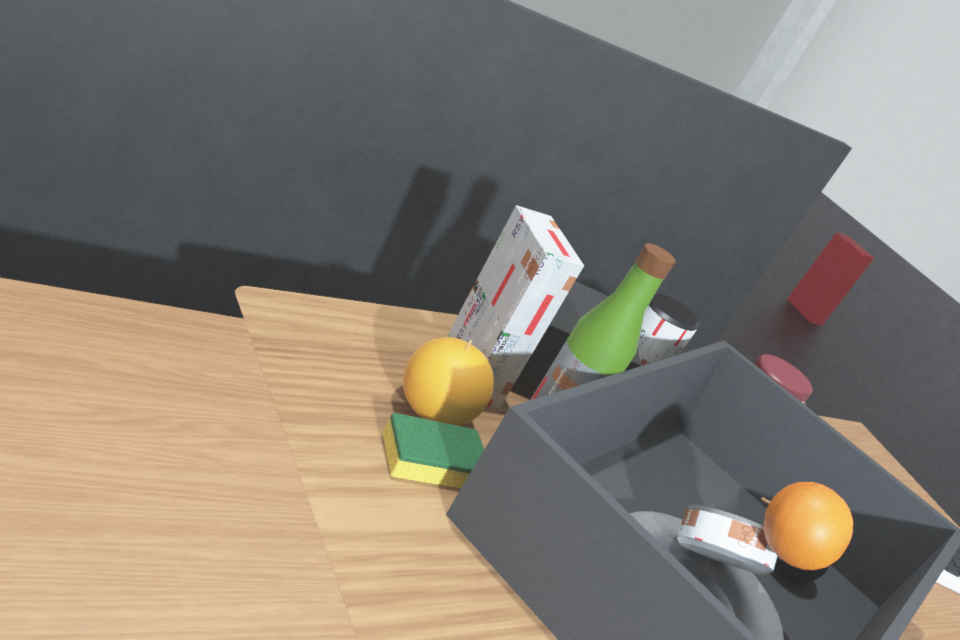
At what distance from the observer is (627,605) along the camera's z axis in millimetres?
621

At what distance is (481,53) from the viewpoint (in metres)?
1.09

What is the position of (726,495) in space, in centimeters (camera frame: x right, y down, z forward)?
(26.5, 18.8, 94.2)

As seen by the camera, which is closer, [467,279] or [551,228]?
[551,228]

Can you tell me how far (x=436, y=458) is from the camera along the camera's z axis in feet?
2.41

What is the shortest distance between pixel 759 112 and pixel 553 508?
0.86m

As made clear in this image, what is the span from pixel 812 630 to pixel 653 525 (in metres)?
0.18

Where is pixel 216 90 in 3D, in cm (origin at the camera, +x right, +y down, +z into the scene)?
(-30.3, -26.4, 101.0)

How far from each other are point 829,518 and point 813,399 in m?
2.44

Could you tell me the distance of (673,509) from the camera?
874 mm

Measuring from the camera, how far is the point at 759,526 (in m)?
0.74

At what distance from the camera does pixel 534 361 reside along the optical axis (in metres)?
0.91

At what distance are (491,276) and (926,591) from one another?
46.9 cm

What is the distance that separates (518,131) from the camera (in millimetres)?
1177

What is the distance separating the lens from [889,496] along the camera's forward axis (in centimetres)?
87.6

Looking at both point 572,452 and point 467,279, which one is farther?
point 467,279

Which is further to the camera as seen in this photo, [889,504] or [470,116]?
[470,116]

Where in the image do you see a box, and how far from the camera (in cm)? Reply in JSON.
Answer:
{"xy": [517, 295], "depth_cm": 81.8}

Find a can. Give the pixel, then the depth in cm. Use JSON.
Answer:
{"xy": [726, 539], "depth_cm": 74.0}
